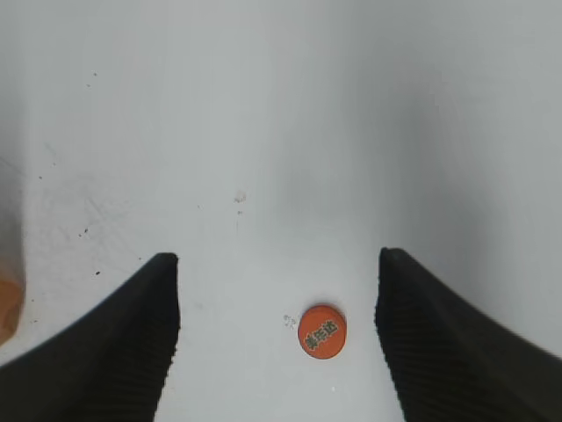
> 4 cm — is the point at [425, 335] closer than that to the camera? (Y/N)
N
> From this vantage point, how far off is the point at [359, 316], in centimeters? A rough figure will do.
26 cm
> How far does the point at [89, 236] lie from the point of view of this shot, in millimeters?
295 mm
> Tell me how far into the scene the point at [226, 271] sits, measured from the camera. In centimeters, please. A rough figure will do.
28 cm
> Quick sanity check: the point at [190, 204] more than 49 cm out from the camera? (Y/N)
N
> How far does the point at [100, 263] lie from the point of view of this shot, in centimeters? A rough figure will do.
29 cm
